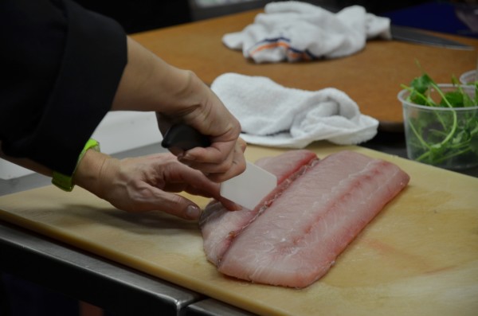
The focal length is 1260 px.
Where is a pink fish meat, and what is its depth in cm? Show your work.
Position in the image: (301, 217)
Opposite edges: (215, 263), (397, 166)
Size in pixels = sqrt((397 - 215)^2 + (263 - 166)^2) = 206 px
True size: about 28.0 cm
Depth = focal length * true size / size in pixels = 1260 * 28.0 / 206 = 171.3 cm
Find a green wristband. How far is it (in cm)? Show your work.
Position in the image: (67, 179)
Opposite edges: (58, 187), (95, 140)
Size in pixels = sqrt((95 - 58)^2 + (187 - 140)^2) = 60 px
True size: about 8.6 cm
Depth = focal length * true size / size in pixels = 1260 * 8.6 / 60 = 180.6 cm
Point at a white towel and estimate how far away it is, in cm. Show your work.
Position in the image: (292, 113)
Opposite edges: (211, 87), (375, 130)
Size in pixels = sqrt((375 - 211)^2 + (130 - 87)^2) = 170 px
True size: about 27.9 cm
Depth = focal length * true size / size in pixels = 1260 * 27.9 / 170 = 206.8 cm
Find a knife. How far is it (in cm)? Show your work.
Position in the image: (234, 185)
Opposite edges: (169, 129), (264, 197)
Size in pixels = sqrt((264 - 169)^2 + (197 - 129)^2) = 117 px
True size: about 16.2 cm
Depth = focal length * true size / size in pixels = 1260 * 16.2 / 117 = 174.5 cm
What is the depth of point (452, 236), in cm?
171.0
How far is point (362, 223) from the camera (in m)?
1.725
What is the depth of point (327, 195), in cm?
176.4
